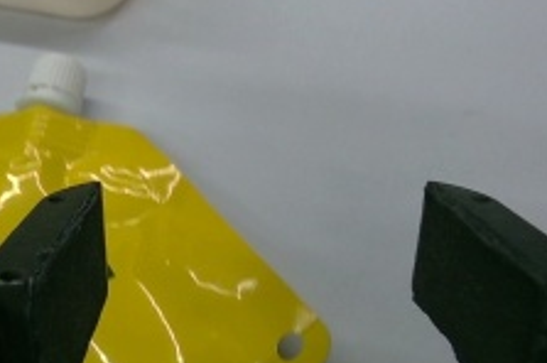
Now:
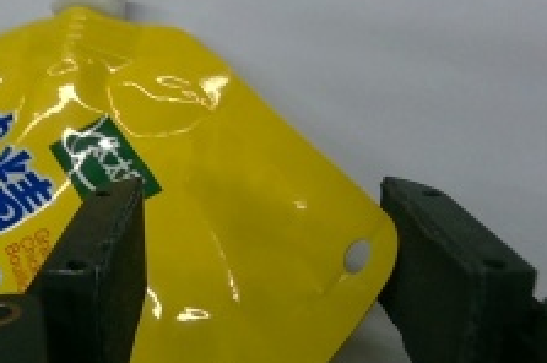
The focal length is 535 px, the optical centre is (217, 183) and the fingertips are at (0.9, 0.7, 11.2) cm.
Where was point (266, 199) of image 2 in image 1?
[208, 288]
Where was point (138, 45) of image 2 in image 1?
[94, 140]
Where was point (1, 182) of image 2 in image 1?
out of view
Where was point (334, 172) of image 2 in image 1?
[269, 272]
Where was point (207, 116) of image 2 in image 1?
[155, 209]
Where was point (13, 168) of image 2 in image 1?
out of view
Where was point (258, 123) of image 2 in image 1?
[201, 218]
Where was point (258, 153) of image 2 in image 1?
[201, 244]
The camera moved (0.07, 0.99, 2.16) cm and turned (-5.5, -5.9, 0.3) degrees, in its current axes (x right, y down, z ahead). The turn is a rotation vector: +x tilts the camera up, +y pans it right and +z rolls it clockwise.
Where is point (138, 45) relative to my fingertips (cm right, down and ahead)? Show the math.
In image 1: (94, 140)
Lens distortion: small
Corrected for the turn = (94, 140) rotated by (5.5, 5.9, -0.3) degrees = (149, 89)
Disparity in y = 89 - 45 = 44 px
Pixels from centre = 89 - 183 = -94 px
Depth = (focal length * move down - pixels from centre * move ahead) / disparity = (535 * 0.99 - (-94) * 2.16) / 44 = (529.65 - (-203.04)) / 44 = 732.69 / 44 = 16.7 cm
Right of the camera = (x - centre x) * depth / focal length = (138 - 217) * 16.7 / 535 = -2.5 cm
Down from the camera = (y - centre y) * depth / focal length = (45 - 183) * 16.7 / 535 = -4.3 cm
Offset = (right, down, depth) - fingertips = (-2.5, -4.3, 16.7) - (0.9, 0.7, 11.2) = (-3.4, -5.0, 5.5) cm
Between the fingers? no
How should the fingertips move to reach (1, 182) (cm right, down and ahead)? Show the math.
In image 1: out of view, so can't triangulate
Depth: about 14.3 cm
Right of the camera = (x - centre x) * depth / focal length = (1 - 217) * 14.3 / 535 = -5.8 cm
Down from the camera = (y - centre y) * depth / focal length = (182 - 183) * 14.3 / 535 = 0.0 cm
Offset = (right, down, depth) - fingertips = (-5.8, 0.0, 14.3) - (0.9, 0.7, 11.2) = (-6.7, -0.7, 3.1) cm
Between the fingers? no
